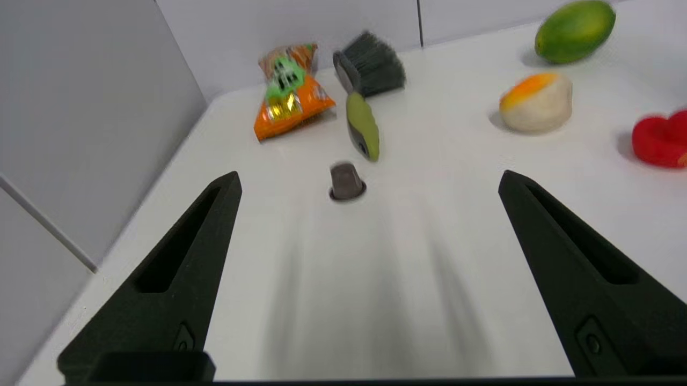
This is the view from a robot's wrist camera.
Query: Tell me how far into the scene the spot at <391, 122> sits, measured from the camera. Answer in millimetres.
Result: roughly 410 millimetres
Query: Which one is closer to the lens, the spot at <47, 240> or the cookie at pixel <289, 94>, in this image?
Result: the spot at <47, 240>
Query: i need the depth for the spot at <343, 107>
Answer in millimetres.
Result: roughly 471 millimetres
Query: What's the 3D distance the spot at <252, 325> to the cookie at pixel <289, 94>? Answer in millimetres.
Result: roughly 287 millimetres
